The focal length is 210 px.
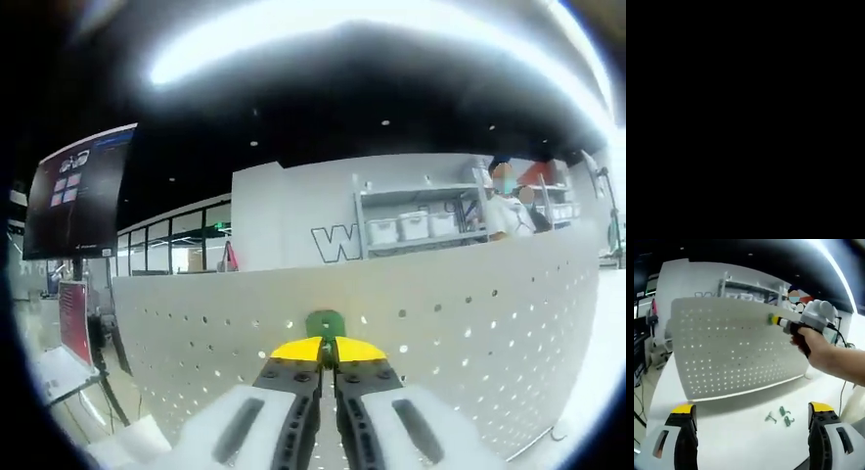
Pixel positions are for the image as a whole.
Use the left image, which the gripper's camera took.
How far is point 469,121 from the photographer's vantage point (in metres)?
1.985

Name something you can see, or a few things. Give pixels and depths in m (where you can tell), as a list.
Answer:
- dark monitor [73,192]
- person [510,205]
- green hook [325,325]: 0.134 m
- plate [488,334]: 0.109 m

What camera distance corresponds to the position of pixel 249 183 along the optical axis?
279.7 centimetres

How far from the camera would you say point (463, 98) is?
5.350 feet

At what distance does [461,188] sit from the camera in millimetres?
2026

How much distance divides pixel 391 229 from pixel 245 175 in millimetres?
2196

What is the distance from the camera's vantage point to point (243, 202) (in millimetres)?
2759

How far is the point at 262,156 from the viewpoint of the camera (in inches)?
104.23

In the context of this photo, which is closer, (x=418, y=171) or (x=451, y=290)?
(x=451, y=290)

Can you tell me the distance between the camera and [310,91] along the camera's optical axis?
67.57 inches

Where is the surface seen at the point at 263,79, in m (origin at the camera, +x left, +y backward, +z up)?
(0.594, -1.481, 1.544)

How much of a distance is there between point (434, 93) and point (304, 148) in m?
1.838

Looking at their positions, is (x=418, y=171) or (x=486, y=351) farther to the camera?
(x=418, y=171)

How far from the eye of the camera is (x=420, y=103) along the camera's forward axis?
72.34 inches

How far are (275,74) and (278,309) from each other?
2123 mm

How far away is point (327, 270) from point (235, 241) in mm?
2839

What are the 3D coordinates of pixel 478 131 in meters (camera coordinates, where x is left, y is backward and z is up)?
(-2.291, -2.131, 1.622)

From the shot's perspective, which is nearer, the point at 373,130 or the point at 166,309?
the point at 166,309
